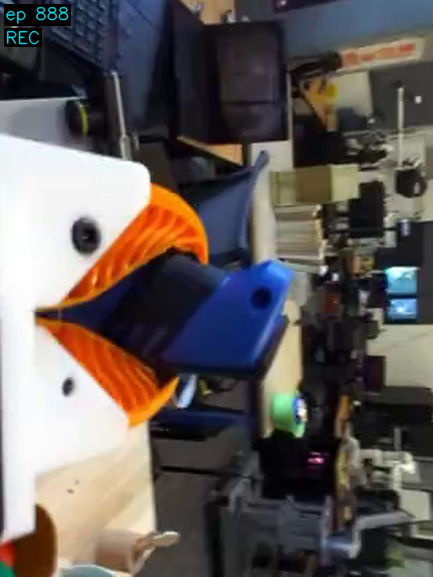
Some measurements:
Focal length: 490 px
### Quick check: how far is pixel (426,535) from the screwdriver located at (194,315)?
6.10 m

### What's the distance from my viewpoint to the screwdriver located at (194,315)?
0.17 m

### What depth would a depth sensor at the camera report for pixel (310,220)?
2.65 m

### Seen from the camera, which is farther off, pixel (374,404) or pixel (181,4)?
Pixel (374,404)

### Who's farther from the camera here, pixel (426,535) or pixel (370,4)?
Pixel (426,535)

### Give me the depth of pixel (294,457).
4.27 m

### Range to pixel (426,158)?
5.76 m

